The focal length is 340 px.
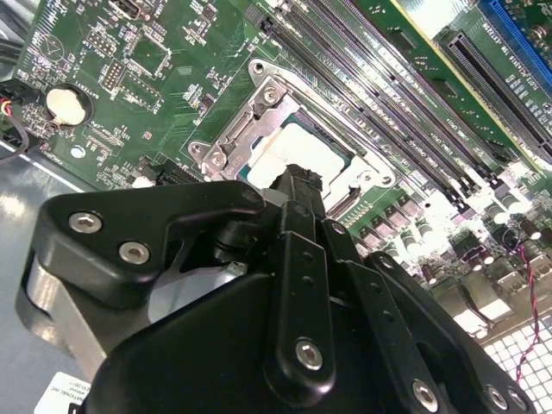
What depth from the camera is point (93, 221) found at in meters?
0.072

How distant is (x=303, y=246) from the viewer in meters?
0.095

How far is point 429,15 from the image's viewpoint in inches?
5.99

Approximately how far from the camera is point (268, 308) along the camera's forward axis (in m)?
0.076

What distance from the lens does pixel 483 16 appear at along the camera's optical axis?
0.152 meters

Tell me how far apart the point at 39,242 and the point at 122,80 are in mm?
132

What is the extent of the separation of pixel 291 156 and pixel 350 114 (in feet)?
0.123

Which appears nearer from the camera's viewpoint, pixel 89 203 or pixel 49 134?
pixel 89 203

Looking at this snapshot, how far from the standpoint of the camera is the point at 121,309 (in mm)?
69

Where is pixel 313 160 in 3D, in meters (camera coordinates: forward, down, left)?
(0.184, -0.024, -0.021)

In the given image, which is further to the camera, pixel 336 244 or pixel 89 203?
pixel 336 244

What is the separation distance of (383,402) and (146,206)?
0.067 m

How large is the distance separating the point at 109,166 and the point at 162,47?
77mm

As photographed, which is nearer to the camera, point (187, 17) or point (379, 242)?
point (187, 17)

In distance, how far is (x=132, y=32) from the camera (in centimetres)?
16.2

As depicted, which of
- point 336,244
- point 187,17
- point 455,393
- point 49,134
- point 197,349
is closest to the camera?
point 197,349

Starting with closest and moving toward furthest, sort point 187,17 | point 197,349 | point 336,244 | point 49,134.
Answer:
point 197,349, point 336,244, point 187,17, point 49,134

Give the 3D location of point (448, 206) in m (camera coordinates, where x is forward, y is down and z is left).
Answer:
(0.204, 0.001, -0.104)

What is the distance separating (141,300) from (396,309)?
0.062m

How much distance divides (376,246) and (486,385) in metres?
0.145

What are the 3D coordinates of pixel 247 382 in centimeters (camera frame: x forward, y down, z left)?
(5.9, 3.1, 0.5)

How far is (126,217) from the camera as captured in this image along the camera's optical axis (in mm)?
77

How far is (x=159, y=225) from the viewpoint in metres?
0.080
